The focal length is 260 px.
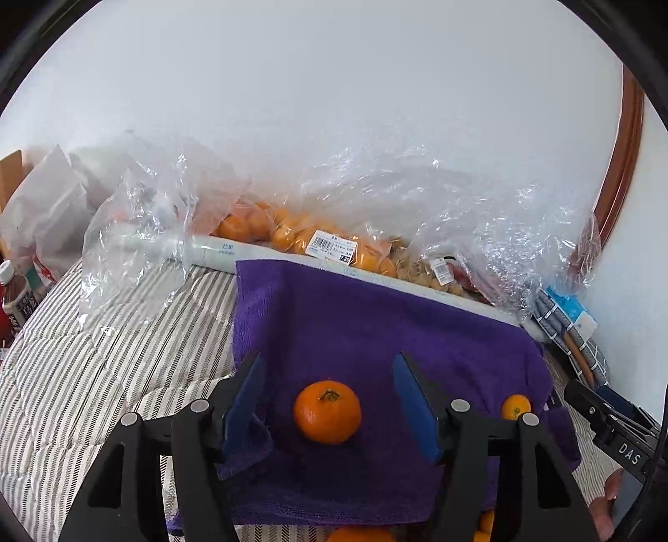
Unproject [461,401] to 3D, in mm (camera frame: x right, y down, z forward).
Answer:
(45, 39, 74)

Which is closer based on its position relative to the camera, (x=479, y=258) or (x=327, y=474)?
(x=327, y=474)

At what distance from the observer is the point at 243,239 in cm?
29.6

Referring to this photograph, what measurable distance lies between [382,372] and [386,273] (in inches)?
5.50

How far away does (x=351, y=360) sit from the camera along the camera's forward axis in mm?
212

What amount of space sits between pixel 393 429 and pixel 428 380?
0.350 feet

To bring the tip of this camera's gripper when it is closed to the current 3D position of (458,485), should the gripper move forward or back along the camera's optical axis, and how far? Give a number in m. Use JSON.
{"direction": "back", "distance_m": 0.088}

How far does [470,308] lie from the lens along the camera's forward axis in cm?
27.8

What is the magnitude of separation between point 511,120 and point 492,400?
1.420 ft

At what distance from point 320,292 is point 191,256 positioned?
0.14 metres

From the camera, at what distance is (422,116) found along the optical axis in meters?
0.30

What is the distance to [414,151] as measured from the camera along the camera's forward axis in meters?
0.33

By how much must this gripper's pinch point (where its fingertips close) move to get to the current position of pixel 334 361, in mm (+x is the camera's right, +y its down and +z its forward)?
(3, 25, 76)

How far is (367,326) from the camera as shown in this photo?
247 mm

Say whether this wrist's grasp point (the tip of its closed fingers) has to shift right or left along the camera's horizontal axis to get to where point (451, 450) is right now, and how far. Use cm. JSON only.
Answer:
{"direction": "right", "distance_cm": 3.6}

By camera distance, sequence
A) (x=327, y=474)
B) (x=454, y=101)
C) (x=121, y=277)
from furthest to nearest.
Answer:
(x=454, y=101) → (x=121, y=277) → (x=327, y=474)

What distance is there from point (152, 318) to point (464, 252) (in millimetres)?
382

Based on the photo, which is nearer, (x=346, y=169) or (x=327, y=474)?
(x=327, y=474)

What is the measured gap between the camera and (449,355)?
0.24 metres

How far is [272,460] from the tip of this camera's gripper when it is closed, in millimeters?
72

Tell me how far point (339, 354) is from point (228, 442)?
6.11 inches

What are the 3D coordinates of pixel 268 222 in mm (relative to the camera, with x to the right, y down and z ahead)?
(-83, -89, 327)

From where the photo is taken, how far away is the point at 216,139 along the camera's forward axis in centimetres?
30.7

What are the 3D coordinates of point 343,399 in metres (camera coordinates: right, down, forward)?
(0.008, 0.066, 0.143)

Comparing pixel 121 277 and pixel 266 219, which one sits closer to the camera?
pixel 121 277

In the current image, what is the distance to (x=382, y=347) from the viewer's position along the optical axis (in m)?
0.23

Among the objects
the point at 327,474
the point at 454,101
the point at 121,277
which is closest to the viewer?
the point at 327,474
